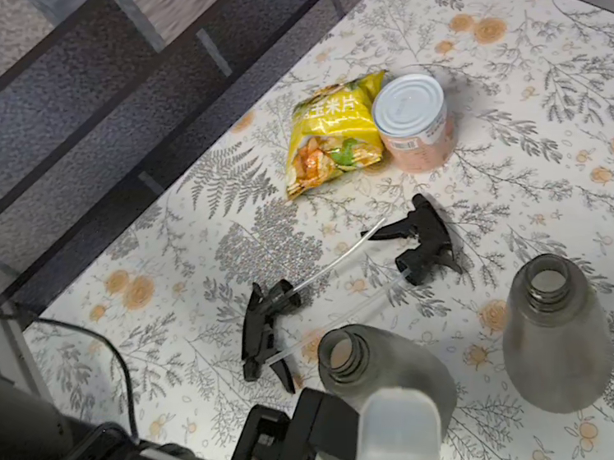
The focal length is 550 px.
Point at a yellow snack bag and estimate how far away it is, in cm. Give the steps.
Position in the image: (334, 144)
Edges: (318, 91), (351, 169)
Size in the image = sqrt((351 - 318)^2 + (169 - 91)^2) = 85 px
Actual size ≈ 9.5 cm
Distance from the camera = focal length * actual size / size in the image = 550 * 9.5 / 85 = 61.5 cm
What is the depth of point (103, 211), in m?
0.71
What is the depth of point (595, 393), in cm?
41.6
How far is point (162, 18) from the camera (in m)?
0.64
